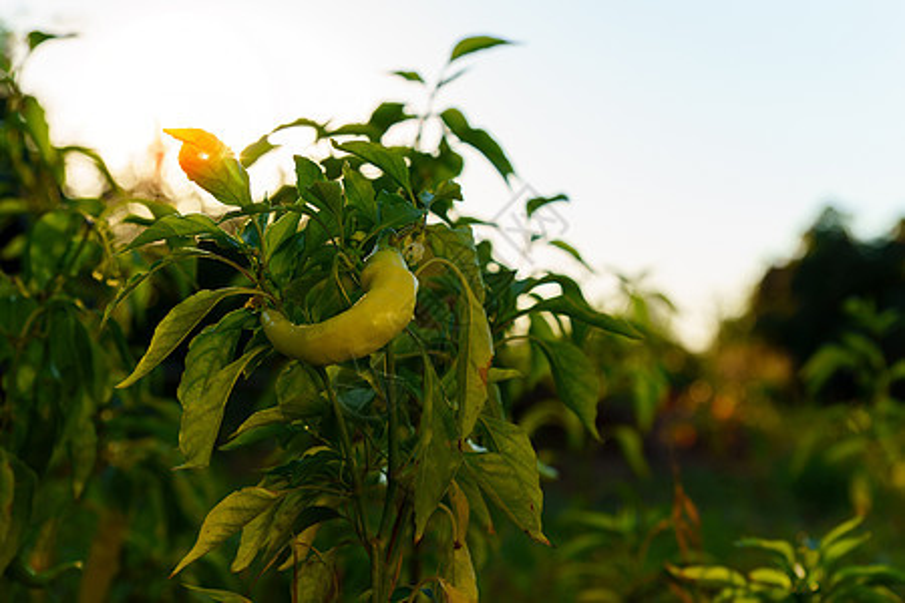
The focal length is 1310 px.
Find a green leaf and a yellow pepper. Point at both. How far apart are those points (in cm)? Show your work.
Green leaf: at (433, 451), depth ≈ 90.7 cm
Yellow pepper: at (354, 320), depth ≈ 85.6 cm
Offset across the image ≈ 10.4 cm
Depth offset = 90.7 - 85.6 = 5.1 cm
Total distance = √(offset across the image² + depth offset²) = √(10.4² + 5.1²) = 11.6 cm
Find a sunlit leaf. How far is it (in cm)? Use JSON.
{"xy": [182, 230], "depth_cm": 96.4}
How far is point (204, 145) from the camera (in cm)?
95.0
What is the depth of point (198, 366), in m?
1.002
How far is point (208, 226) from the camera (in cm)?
96.9
